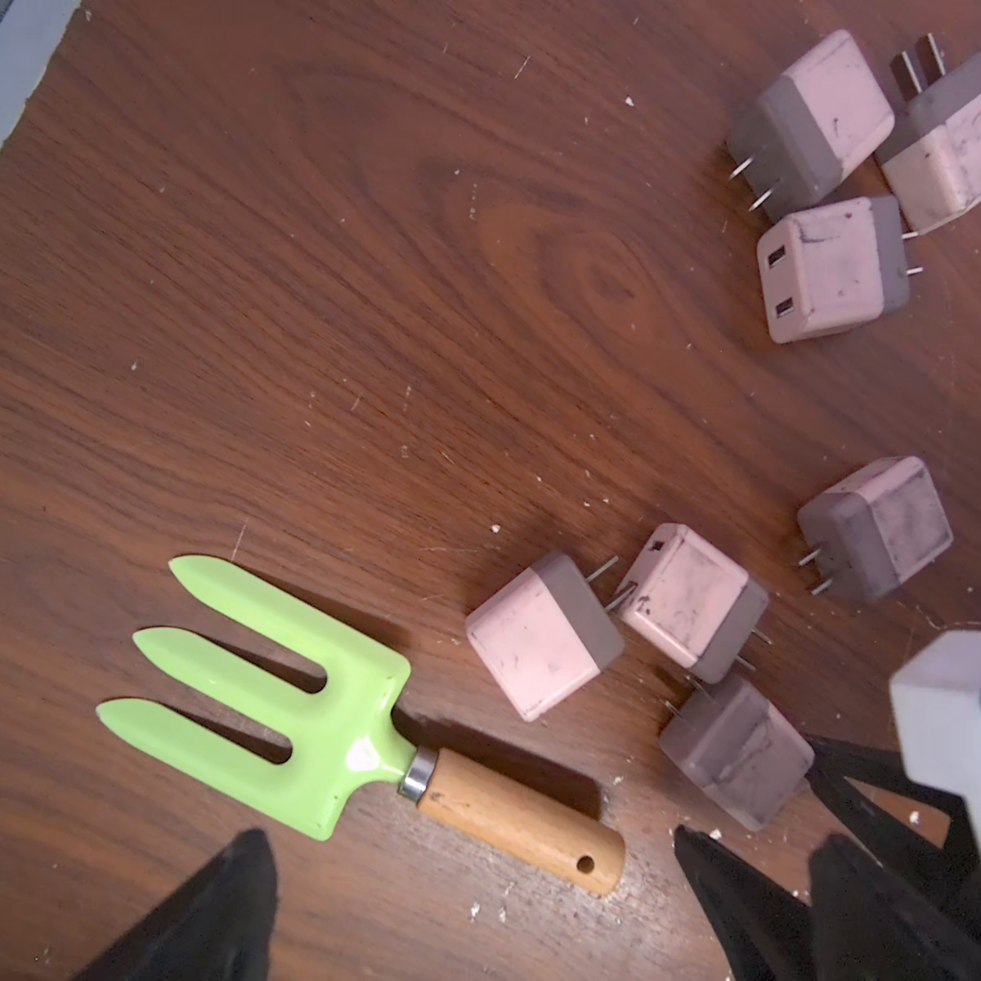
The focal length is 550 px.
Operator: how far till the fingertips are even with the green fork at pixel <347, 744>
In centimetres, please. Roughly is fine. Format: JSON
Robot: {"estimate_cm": 8}
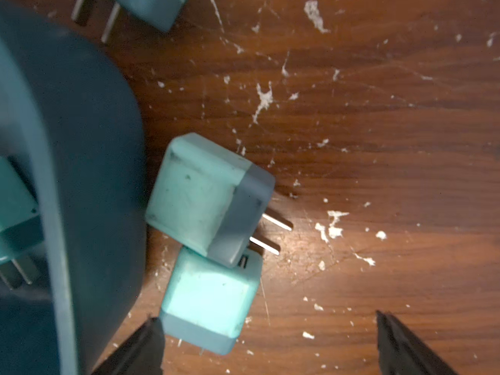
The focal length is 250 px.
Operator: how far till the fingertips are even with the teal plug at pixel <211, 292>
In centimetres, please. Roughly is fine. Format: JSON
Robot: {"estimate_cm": 2}
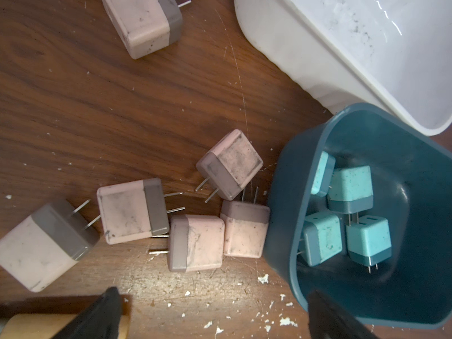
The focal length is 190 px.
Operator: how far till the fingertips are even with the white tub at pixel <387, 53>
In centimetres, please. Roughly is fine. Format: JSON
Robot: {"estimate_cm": 21}
